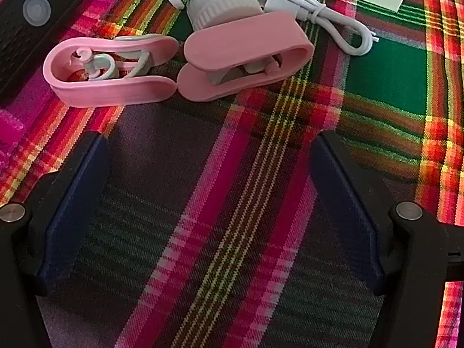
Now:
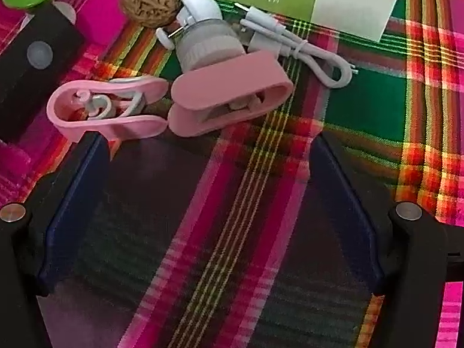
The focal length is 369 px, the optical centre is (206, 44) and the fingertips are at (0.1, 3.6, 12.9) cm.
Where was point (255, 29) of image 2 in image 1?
out of view
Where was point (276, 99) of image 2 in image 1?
[295, 64]
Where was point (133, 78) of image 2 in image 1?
[139, 37]
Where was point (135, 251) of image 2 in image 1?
[139, 230]
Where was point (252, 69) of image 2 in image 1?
[270, 29]
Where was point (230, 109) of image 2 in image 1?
[246, 73]
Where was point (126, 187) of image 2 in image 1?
[130, 157]
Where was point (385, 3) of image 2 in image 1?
out of view
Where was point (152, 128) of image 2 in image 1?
[160, 91]
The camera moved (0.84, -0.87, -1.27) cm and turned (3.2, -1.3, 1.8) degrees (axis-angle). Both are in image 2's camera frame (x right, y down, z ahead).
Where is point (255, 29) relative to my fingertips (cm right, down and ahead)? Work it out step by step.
Same point in image 1: out of view, so can't triangulate
Depth ≈ 16.8 cm
Right of the camera = (x - centre x) × depth / focal length = (255 - 206) × 16.8 / 369 = 2.2 cm
Down from the camera = (y - centre y) × depth / focal length = (29 - 44) × 16.8 / 369 = -0.7 cm
From the fingertips = (right, down, depth) - fingertips = (2.2, -0.7, 16.8) - (0.1, 3.6, 12.9) = (2.1, -4.3, 3.9) cm
Is that point where the fingertips would close? no
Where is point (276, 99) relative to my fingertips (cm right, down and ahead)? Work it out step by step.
Same point in image 1: (295, 64)
Lens distortion: small
With the camera's turn undone = (295, 64) rotated by (-3.2, 1.3, -1.8) degrees = (305, 82)
Shift in x = 305 - 276 = 29 px
Pixels from centre = 305 - 206 = 99 px
Depth = (focal length × move right - pixels from centre × move ahead) / shift = (369 × 0.84 - 99 × (-1.27)) / 29 = (309.96 - (-125.73)) / 29 = 435.69 / 29 = 15.0 cm
Right of the camera = (x - centre x) × depth / focal length = (276 - 206) × 15.0 / 369 = 2.8 cm
Down from the camera = (y - centre y) × depth / focal length = (99 - 44) × 15.0 / 369 = 2.2 cm
From the fingertips = (right, down, depth) - fingertips = (2.8, 2.2, 15.0) - (0.1, 3.6, 12.9) = (2.7, -1.4, 2.1) cm
Is that point where the fingertips would close? no
